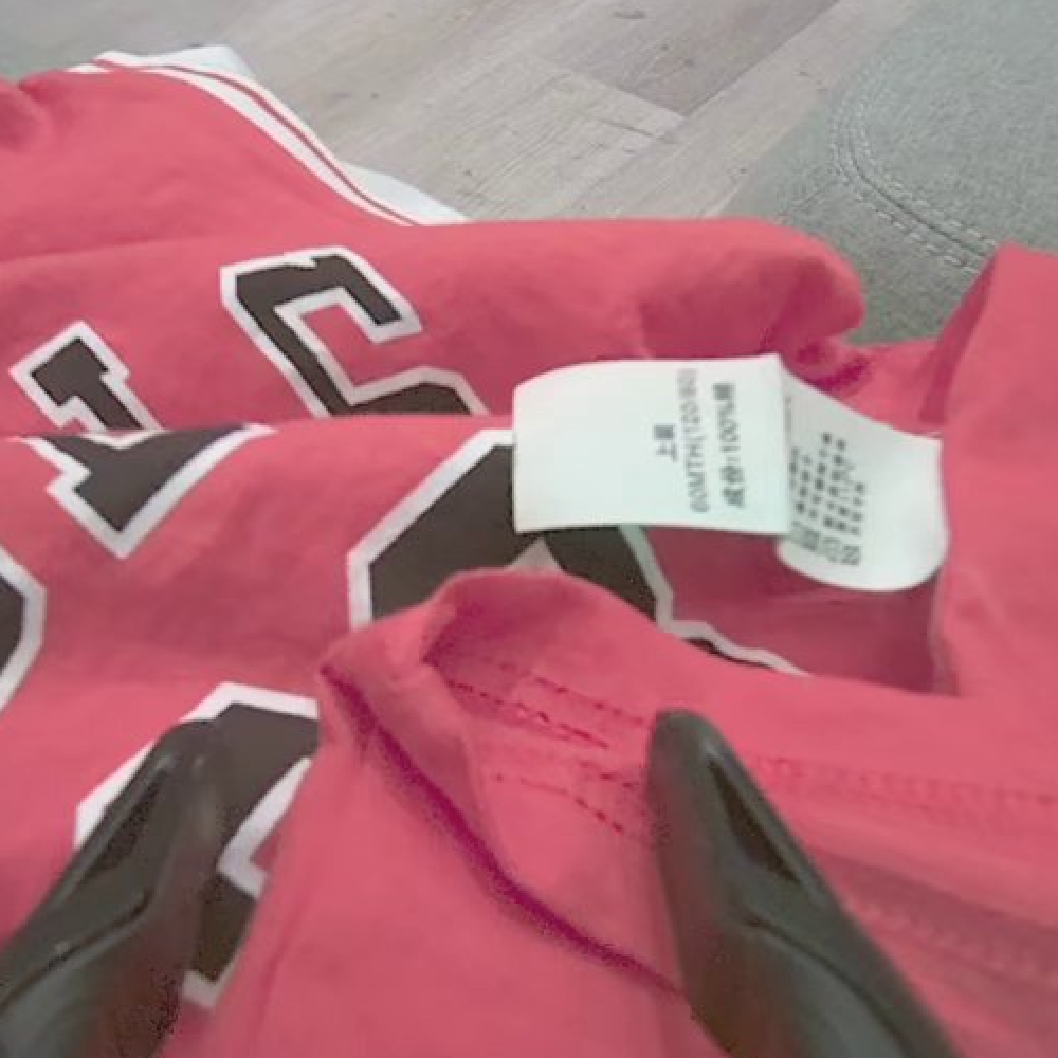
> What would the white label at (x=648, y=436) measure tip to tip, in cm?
3.4 centimeters.
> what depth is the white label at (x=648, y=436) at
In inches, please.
5.3 inches.
